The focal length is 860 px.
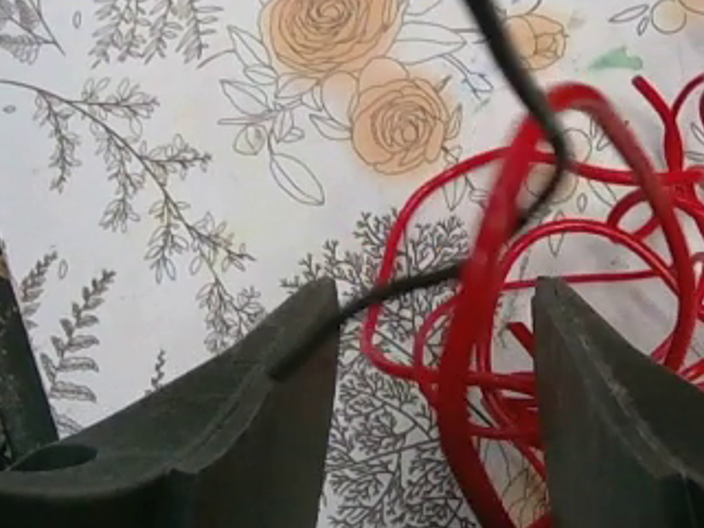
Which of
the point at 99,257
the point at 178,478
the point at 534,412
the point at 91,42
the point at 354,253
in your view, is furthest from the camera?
the point at 91,42

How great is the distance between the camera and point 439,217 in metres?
0.210

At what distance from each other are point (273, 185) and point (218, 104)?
0.103 ft

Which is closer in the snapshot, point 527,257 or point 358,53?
point 527,257

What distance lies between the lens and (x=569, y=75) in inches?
8.17

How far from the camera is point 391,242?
21.2 centimetres

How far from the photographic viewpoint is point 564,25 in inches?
8.33

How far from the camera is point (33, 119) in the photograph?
26.1cm

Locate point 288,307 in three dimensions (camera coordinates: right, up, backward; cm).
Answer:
(-0.9, -0.6, -13.1)

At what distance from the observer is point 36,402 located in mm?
240

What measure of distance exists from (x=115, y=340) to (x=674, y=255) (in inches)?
5.56

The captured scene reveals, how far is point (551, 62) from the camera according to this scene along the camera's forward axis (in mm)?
210

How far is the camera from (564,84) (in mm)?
206

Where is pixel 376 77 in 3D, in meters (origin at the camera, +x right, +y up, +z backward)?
(0.007, 0.049, -0.226)

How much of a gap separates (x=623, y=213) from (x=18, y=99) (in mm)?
181

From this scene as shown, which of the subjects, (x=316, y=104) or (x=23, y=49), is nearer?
(x=316, y=104)

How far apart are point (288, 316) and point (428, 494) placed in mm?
86

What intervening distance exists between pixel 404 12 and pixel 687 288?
10.6cm

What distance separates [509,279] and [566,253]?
0.015 meters

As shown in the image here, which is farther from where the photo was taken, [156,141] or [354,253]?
[156,141]

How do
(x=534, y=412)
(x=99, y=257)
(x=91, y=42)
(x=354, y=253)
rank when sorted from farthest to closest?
1. (x=91, y=42)
2. (x=99, y=257)
3. (x=354, y=253)
4. (x=534, y=412)

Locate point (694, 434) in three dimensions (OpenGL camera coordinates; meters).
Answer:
(0.033, -0.016, -0.081)

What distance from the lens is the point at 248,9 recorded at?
0.246m
